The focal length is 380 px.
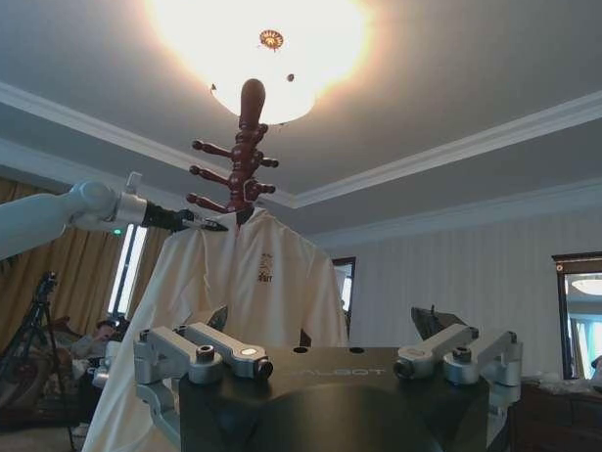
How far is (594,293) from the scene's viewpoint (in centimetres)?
288.8

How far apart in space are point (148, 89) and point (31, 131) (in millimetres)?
1485

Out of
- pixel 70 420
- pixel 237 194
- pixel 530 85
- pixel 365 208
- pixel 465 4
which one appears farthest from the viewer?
pixel 365 208

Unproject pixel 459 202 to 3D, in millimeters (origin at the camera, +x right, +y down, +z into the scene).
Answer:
(1604, -245, 3864)

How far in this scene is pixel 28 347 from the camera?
9.541 feet

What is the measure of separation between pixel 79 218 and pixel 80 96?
2.796 m

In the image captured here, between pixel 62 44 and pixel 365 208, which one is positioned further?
pixel 365 208

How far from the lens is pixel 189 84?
2703 mm

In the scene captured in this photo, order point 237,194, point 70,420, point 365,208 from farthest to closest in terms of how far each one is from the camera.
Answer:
point 365,208, point 70,420, point 237,194

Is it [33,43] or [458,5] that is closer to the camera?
[458,5]

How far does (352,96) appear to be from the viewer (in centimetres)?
263.6

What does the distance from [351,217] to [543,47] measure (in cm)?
294.6

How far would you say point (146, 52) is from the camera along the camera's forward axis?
242.7 centimetres

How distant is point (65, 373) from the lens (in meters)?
3.266

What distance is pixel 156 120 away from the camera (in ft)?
10.697

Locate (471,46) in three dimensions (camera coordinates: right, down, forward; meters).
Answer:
(0.933, -0.986, 2.080)

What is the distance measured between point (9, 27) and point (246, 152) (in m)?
2.260

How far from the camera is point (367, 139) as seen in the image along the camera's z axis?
317.8 centimetres

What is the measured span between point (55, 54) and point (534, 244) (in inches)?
158.66

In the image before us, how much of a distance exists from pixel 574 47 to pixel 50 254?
16.901ft

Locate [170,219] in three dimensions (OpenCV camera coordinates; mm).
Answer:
(-295, -15, 868)

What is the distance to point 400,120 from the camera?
2.851 metres
